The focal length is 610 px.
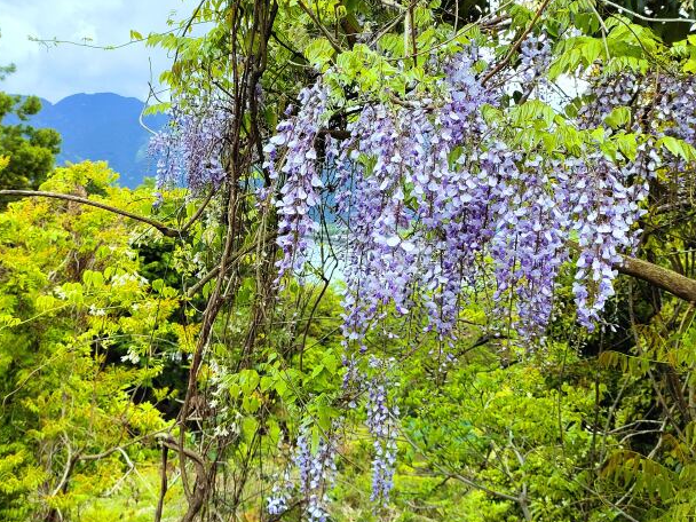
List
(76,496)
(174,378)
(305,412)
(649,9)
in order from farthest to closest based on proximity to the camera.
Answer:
(174,378) → (76,496) → (649,9) → (305,412)

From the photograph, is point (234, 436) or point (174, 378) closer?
point (234, 436)

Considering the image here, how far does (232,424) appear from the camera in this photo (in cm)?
235

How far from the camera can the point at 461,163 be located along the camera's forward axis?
5.58ft

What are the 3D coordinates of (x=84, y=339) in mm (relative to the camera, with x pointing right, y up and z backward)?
(-1859, -553, -4316)

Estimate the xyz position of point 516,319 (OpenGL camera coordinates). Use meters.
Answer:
(0.78, -0.27, -2.82)

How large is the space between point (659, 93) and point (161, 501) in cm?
240

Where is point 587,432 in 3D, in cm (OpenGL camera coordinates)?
(167, -119, -426)

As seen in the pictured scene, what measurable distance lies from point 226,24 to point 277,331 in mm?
1250

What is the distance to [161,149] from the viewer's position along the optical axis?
3.40m

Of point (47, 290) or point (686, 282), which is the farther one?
point (47, 290)

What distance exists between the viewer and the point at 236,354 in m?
2.48

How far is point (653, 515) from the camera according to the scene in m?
3.26

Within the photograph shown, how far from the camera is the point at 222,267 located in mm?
2000

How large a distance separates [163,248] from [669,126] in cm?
805

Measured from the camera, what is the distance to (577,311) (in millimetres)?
2092

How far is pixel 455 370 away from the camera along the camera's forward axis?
430 cm

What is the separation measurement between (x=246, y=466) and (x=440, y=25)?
1.80m

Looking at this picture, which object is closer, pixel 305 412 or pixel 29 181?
pixel 305 412

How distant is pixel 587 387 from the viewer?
172 inches

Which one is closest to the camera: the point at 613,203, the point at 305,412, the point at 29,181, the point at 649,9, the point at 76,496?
the point at 613,203

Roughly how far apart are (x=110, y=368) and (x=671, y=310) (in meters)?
4.65

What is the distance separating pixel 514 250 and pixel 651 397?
3.27 meters
